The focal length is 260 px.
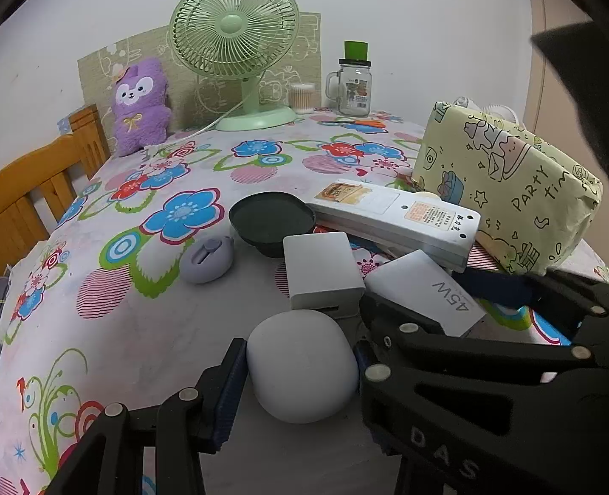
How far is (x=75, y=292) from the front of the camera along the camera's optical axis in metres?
0.15

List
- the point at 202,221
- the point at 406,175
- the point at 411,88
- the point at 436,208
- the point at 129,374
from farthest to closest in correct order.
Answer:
the point at 411,88 > the point at 406,175 > the point at 202,221 > the point at 436,208 > the point at 129,374

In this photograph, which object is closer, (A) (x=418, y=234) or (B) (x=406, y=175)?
(A) (x=418, y=234)

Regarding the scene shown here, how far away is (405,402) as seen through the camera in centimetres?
4.9

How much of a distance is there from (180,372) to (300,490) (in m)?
0.08

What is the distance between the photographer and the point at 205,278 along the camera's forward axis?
0.513ft

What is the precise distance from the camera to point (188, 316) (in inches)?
5.50

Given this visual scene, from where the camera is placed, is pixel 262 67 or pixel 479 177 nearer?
pixel 479 177

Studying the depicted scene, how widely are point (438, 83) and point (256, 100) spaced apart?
0.63 m

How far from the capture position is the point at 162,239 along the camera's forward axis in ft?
0.65

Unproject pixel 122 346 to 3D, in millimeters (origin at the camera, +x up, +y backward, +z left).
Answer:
(-56, -120, 109)

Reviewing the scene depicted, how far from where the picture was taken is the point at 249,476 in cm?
7.5

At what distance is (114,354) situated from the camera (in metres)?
0.12

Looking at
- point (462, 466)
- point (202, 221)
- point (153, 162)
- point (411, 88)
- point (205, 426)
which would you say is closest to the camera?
point (462, 466)

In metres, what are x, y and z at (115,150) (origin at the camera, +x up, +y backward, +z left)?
(0.231, -0.438, 0.411)

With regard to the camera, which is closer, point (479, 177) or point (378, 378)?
point (378, 378)

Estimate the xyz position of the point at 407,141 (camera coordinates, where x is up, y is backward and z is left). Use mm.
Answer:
(188, -402, -177)

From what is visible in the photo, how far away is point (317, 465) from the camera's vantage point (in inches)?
3.13

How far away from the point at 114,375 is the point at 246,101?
20.49 inches

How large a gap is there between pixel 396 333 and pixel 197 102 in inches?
25.27

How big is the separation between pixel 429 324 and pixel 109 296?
0.20 m

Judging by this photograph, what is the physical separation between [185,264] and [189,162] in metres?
0.24

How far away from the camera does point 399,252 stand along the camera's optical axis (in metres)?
0.16
